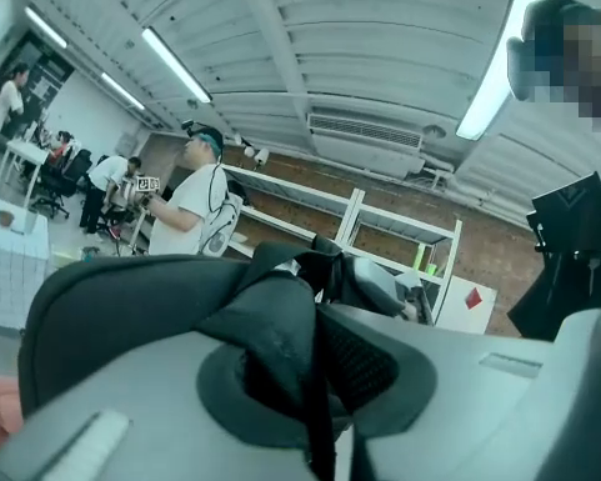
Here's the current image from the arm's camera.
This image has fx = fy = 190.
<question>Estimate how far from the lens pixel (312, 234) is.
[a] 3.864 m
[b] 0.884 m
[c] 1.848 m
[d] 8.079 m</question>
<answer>[c] 1.848 m</answer>
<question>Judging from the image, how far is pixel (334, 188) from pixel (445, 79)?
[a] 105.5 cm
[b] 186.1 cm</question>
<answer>[b] 186.1 cm</answer>
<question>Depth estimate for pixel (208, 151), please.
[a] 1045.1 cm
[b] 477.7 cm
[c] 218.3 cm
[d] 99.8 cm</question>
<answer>[d] 99.8 cm</answer>
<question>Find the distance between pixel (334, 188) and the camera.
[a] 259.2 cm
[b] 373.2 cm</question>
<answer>[a] 259.2 cm</answer>
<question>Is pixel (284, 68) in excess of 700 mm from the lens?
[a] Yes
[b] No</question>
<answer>[a] Yes</answer>
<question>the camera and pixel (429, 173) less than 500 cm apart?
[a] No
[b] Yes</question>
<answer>[b] Yes</answer>
